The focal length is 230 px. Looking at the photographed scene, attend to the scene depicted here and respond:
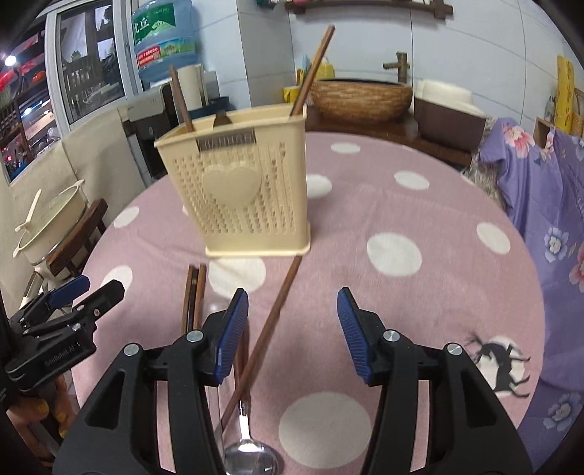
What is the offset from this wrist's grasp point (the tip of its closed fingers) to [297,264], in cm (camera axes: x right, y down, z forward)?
(0.4, -0.5, 11.6)

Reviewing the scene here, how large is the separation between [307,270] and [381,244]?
0.10m

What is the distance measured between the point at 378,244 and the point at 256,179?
0.16m

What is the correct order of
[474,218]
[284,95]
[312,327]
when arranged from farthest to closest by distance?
[284,95], [474,218], [312,327]

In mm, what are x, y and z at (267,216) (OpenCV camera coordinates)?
(-25, -20, 224)

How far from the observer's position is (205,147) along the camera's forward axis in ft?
0.56

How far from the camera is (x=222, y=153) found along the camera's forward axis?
0.17 meters

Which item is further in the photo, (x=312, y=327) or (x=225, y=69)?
(x=225, y=69)

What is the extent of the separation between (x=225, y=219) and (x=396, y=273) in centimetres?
19.4

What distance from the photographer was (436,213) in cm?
29.1

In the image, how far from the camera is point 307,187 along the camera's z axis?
0.37 meters

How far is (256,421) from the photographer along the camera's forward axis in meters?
0.13

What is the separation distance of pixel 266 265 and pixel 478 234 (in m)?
0.31

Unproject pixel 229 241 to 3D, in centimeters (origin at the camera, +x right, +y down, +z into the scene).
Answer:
(-7.3, 0.6, 25.3)

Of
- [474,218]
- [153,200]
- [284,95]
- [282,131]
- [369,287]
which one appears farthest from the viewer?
[284,95]

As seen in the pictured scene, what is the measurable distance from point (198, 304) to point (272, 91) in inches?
37.37

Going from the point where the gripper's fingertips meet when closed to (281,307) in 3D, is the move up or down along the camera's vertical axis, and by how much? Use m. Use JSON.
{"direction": "down", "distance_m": 0.033}

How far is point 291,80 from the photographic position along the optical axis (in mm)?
926

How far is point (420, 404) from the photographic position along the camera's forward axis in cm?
12.1

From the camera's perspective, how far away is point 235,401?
14.3cm

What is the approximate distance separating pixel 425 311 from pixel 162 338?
268 millimetres

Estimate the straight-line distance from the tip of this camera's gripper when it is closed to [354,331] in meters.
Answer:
0.05

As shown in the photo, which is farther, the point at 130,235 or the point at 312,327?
the point at 130,235

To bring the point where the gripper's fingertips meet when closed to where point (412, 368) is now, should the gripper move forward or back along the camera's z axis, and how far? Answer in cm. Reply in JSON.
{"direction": "back", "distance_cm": 7.3}

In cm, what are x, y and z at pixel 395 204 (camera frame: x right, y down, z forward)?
(15.5, -4.7, 31.4)

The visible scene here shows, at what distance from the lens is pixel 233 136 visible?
0.16 metres
